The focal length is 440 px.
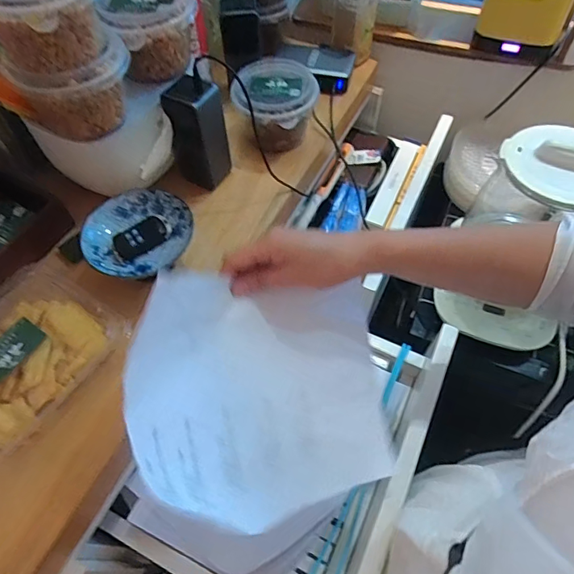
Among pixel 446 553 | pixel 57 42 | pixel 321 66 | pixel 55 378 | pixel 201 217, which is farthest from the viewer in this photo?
pixel 321 66

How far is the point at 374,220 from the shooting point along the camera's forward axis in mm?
696

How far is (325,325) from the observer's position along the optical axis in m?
0.432

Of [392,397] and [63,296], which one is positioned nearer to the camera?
[63,296]

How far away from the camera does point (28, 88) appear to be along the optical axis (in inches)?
16.25

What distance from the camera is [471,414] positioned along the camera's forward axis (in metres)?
0.718

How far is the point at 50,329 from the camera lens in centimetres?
45.2

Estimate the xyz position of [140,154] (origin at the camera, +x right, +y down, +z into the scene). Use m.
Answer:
(-0.177, -0.161, 0.538)

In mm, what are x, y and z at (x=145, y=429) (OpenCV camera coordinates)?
(-97, 98, 305)

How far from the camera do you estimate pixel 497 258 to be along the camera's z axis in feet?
1.261

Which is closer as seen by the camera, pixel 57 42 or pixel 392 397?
pixel 57 42

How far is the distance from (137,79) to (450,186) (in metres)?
0.528

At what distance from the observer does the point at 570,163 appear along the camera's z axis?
1.629ft

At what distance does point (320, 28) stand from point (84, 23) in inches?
18.80

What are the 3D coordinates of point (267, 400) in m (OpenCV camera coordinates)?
(-0.017, 0.101, 0.394)

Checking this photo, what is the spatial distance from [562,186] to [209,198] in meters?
0.425

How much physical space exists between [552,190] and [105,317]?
0.512 m

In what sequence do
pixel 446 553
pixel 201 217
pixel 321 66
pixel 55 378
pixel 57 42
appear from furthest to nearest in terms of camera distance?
pixel 321 66 > pixel 201 217 > pixel 55 378 > pixel 57 42 > pixel 446 553

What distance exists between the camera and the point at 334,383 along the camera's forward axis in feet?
1.410

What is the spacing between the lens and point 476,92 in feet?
2.409

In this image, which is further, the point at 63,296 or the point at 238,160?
the point at 238,160

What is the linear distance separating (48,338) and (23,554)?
7.41 inches

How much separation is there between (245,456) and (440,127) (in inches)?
24.29
